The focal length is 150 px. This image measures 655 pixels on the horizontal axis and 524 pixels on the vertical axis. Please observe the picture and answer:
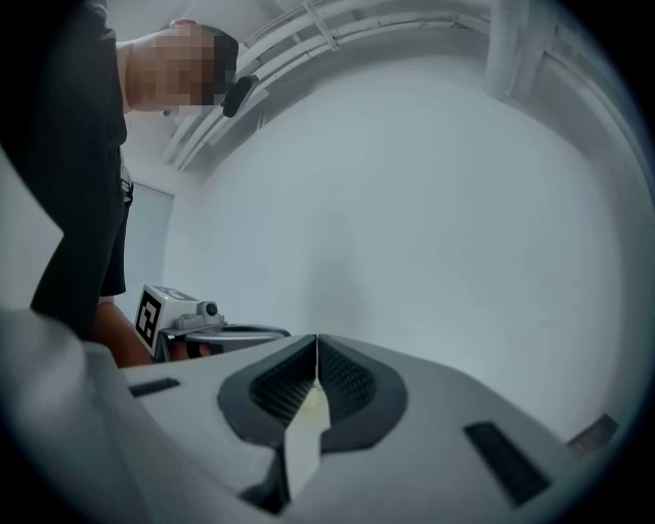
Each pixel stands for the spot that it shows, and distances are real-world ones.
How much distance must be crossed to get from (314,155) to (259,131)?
2.489 ft

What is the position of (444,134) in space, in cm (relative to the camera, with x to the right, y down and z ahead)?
(49.7, -53.3, 44.8)

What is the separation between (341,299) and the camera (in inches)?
22.98

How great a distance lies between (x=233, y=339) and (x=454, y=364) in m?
0.660

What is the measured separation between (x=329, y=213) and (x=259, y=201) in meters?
0.487

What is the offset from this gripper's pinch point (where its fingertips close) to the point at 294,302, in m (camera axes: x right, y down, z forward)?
(-0.139, 0.135, 0.566)

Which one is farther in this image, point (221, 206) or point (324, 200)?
point (221, 206)

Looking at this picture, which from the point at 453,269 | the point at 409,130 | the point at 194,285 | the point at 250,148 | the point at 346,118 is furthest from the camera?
the point at 194,285

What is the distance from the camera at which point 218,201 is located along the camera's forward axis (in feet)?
3.612

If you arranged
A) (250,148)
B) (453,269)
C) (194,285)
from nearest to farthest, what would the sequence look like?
(453,269) < (250,148) < (194,285)

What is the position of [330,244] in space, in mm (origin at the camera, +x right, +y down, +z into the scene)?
(13, -67, 626)

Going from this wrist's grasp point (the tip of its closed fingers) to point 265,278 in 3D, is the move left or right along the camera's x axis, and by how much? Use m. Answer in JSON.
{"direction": "left", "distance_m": 0.306}

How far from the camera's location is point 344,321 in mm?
569

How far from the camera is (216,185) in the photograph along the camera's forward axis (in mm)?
1169

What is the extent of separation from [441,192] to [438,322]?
0.458m

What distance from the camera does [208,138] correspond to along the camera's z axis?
3.209ft

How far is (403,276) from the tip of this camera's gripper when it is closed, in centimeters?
48.0

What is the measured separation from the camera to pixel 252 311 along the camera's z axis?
779mm

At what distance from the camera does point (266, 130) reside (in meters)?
0.943

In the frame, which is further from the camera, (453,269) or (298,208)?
(298,208)

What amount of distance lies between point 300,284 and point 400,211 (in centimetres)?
50.0

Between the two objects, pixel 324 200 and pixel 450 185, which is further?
pixel 324 200

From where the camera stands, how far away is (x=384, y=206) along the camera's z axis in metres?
0.549

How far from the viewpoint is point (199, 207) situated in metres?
1.304

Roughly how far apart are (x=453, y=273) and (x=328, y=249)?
18.55 inches

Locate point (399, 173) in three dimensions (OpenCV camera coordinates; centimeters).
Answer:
(28.7, -34.4, 53.1)

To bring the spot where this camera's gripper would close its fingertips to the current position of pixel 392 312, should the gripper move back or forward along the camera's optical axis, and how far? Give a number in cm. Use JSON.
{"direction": "forward", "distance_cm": 39.7}
